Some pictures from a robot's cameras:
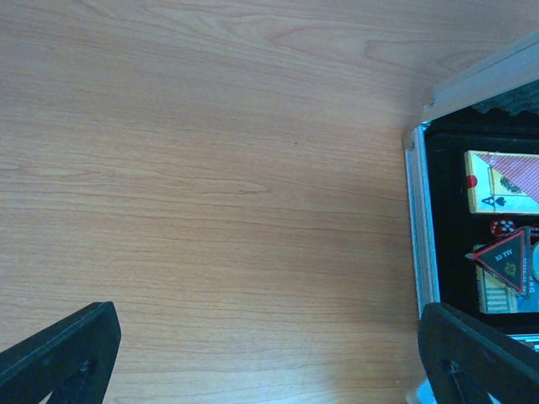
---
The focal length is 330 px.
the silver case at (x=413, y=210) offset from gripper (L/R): 14.8 cm right
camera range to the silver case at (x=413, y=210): 33.3 cm
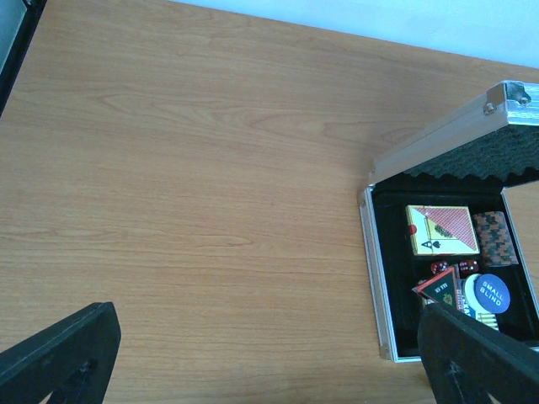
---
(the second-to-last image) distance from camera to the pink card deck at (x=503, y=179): 33.3 cm
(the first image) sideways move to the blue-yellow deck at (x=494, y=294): 21.6 cm right
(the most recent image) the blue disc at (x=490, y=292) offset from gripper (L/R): 27.1 cm right
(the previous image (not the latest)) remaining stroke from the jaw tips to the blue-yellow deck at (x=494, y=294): 17.6 cm
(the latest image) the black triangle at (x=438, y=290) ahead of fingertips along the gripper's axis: 24.0 cm
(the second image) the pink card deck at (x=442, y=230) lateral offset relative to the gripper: 22.5 cm right
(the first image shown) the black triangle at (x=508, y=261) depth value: 31.3 cm
